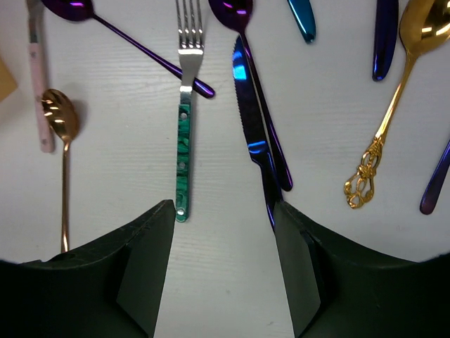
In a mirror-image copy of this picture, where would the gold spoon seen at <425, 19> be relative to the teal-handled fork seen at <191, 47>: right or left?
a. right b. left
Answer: b.
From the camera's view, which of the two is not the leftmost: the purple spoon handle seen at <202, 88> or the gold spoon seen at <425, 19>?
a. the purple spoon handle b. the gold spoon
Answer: b.
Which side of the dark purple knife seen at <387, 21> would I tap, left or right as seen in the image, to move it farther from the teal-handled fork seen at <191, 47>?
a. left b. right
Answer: a.
